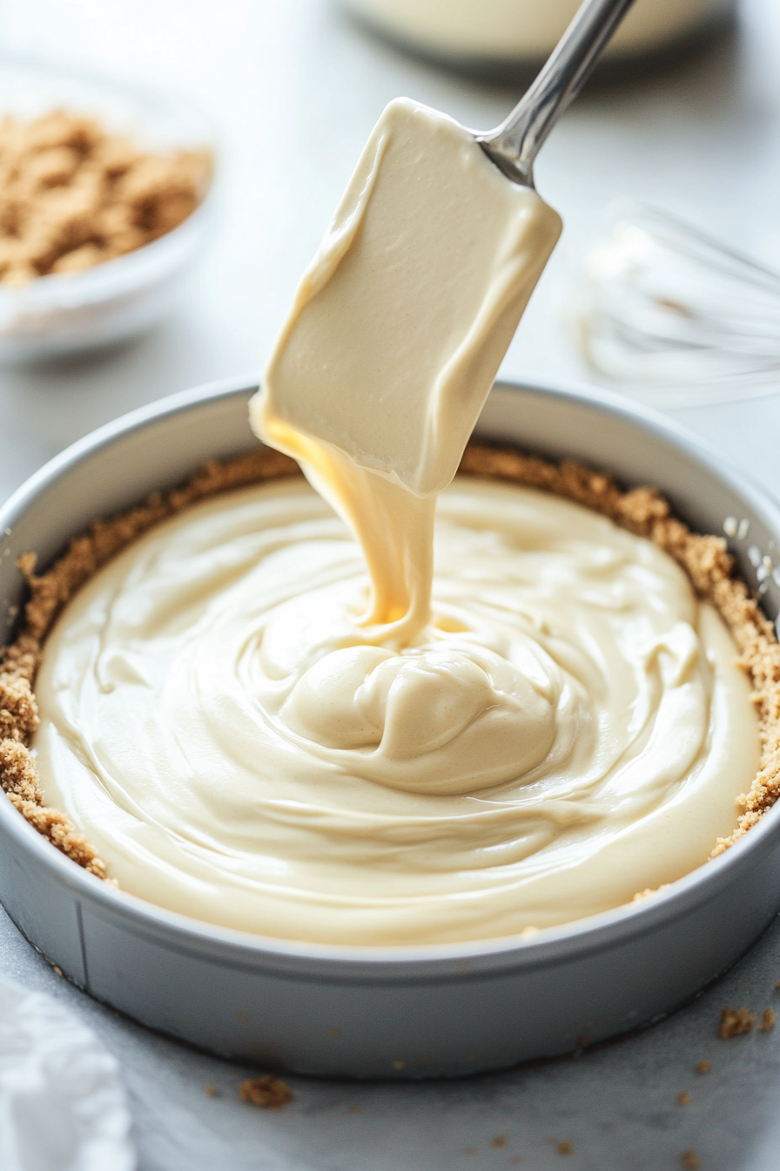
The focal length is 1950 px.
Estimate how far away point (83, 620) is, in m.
0.578
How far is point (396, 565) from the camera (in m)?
0.551
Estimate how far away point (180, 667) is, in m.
0.559
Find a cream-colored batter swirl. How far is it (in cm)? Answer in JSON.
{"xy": [381, 735], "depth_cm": 52.5}
